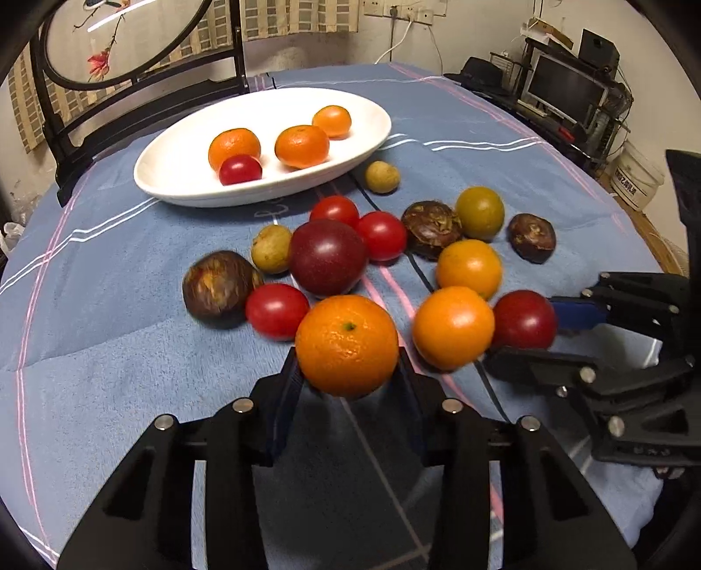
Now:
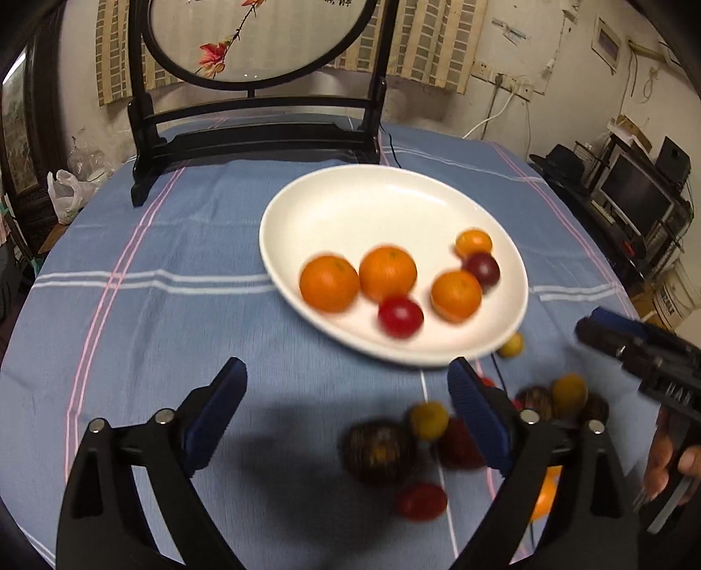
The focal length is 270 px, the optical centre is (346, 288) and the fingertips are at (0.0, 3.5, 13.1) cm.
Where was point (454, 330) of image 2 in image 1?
[300, 172]
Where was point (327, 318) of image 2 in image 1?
[183, 197]
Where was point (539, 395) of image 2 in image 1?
[424, 207]
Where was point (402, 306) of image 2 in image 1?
[238, 162]
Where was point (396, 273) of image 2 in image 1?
[233, 143]
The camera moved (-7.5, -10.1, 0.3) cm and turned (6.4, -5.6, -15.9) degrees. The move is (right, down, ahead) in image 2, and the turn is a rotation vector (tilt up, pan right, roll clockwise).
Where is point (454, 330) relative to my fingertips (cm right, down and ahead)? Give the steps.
Same point in image 1: (300, 172)
Lens distortion: too large to triangulate
Depth ~ 20.5 cm
Right of the camera ~ 8.8 cm
Down from the camera ~ 3.4 cm
From the fingertips = (right, down, depth) - fingertips = (8.8, 3.4, 20.5) - (0.0, 3.5, 13.1) = (8.8, -0.1, 7.4) cm
Would closing now pinch that exact spot? no
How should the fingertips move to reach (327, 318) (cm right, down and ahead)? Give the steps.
Same point in image 1: (183, 197)
Lens distortion: too large to triangulate
Depth ~ 19.2 cm
Right of the camera = (x - centre x) * depth / focal length = (327 - 346) * 19.2 / 270 = -1.4 cm
Down from the camera = (y - centre y) * depth / focal length = (318 - 288) * 19.2 / 270 = 2.1 cm
From the fingertips = (right, down, depth) - fingertips = (-1.4, 2.1, 19.2) - (0.0, 3.5, 13.1) = (-1.4, -1.4, 6.1) cm
Would closing now pinch that exact spot? no
